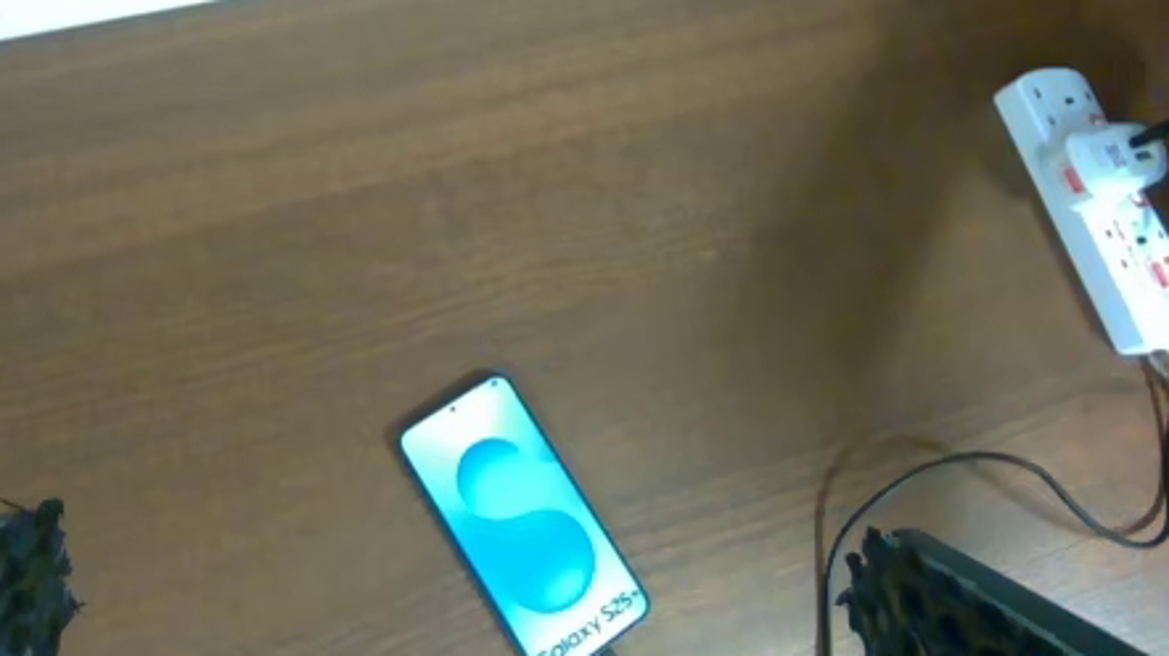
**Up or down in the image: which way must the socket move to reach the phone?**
down

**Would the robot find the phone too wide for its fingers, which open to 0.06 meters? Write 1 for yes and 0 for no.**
1

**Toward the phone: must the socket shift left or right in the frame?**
left

